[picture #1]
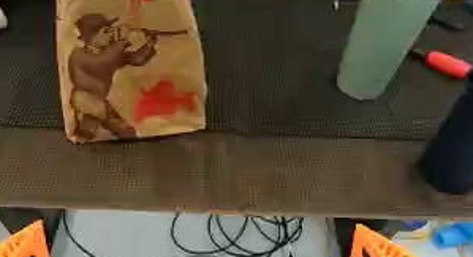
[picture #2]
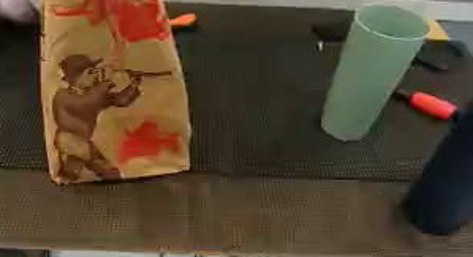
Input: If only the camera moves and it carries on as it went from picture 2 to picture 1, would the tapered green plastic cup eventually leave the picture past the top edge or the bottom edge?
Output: the top edge
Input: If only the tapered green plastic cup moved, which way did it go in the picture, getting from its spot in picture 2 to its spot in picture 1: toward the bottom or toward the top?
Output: toward the top
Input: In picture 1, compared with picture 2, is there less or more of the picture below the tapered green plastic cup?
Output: more
